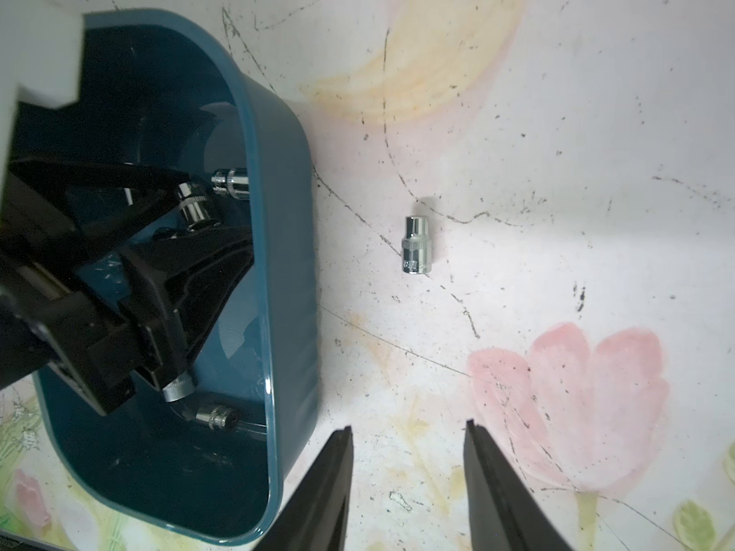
The hand-frame displacement from the fingertips to the small chromed socket seen at (416, 242) is 1 cm to the right, 3 cm up and 9 cm forward.
